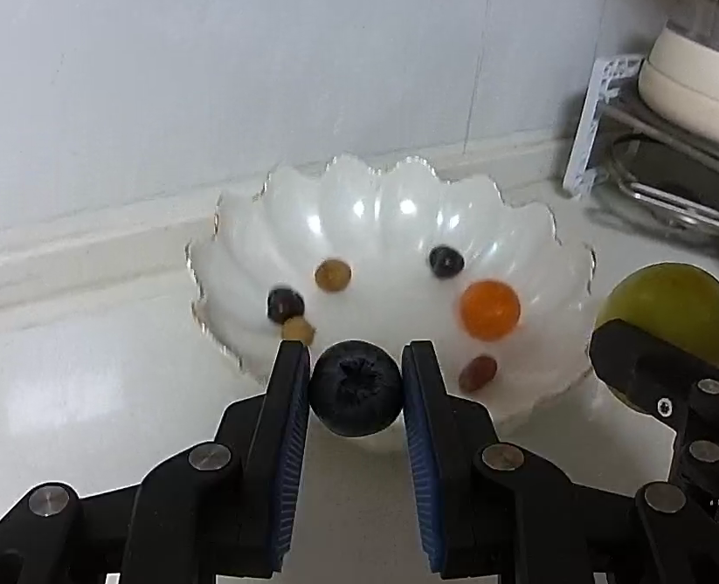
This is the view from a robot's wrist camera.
distance from camera to the surface at 233,103? Answer in a sentence.
The camera sees the surface at 233,103 at a depth of 0.390 metres.

For this photo, is the surface at 244,417 or the surface at 390,379 closer to the camera? Answer in a sentence.
Between the surface at 390,379 and the surface at 244,417, the nearer to the camera turns out to be the surface at 244,417.

Which one's nearer, the surface at 286,229 or the surface at 89,113? Answer in a sentence.
Of the two, the surface at 286,229 and the surface at 89,113, the one nearest the camera is the surface at 89,113.

How do the surface at 398,348 and the surface at 233,528 compare, which is closer to the camera? Answer in a sentence.
Of the surface at 233,528 and the surface at 398,348, the one nearer the lens is the surface at 233,528.

What is the direct line distance between the surface at 390,379 and the surface at 398,348? Answer in a sentence.
The Euclidean distance from the surface at 390,379 to the surface at 398,348 measures 0.263 metres.

